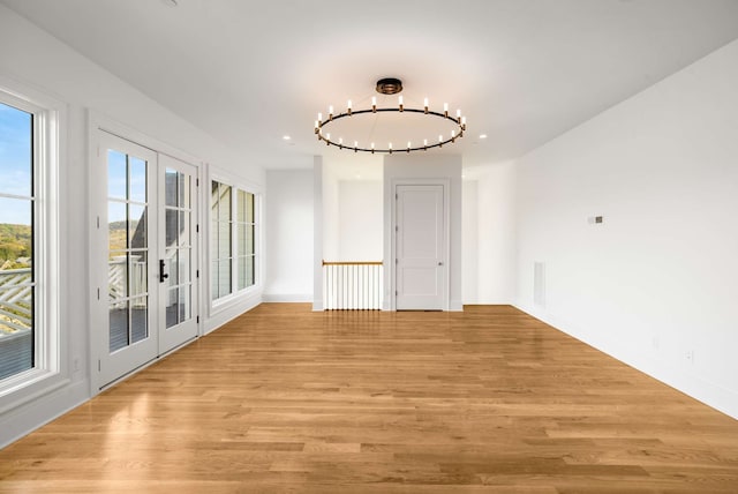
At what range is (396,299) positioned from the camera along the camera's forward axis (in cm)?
669

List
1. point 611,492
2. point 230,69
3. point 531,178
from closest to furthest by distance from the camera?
point 611,492
point 230,69
point 531,178

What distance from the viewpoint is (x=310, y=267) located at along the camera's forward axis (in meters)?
7.69

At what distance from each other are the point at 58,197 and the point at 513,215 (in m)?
6.81

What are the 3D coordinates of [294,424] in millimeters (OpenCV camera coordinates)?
(-537, 1279, 2602)

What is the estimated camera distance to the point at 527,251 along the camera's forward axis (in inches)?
254

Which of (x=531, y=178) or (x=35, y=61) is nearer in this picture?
(x=35, y=61)

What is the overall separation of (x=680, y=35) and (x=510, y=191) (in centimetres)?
465

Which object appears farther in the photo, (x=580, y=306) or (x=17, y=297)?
(x=580, y=306)

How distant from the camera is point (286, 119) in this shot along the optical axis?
4527 mm

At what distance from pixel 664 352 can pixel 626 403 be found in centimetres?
89

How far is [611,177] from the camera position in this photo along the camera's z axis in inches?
165

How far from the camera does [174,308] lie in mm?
4379

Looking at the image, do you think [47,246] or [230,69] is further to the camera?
[230,69]

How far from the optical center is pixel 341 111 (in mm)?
4215

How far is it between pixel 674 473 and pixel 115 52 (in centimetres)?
480

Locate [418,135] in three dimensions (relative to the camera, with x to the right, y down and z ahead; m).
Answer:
(0.72, -1.64, 5.30)

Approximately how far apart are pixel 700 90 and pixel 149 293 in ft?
18.1

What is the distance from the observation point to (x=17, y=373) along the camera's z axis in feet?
8.18

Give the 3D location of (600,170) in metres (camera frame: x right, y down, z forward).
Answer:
(2.82, -0.94, 4.39)

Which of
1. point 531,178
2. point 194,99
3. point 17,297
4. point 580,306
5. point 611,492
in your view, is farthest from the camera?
point 531,178

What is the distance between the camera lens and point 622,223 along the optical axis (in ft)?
13.1

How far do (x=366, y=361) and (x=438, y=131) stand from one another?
10.7ft
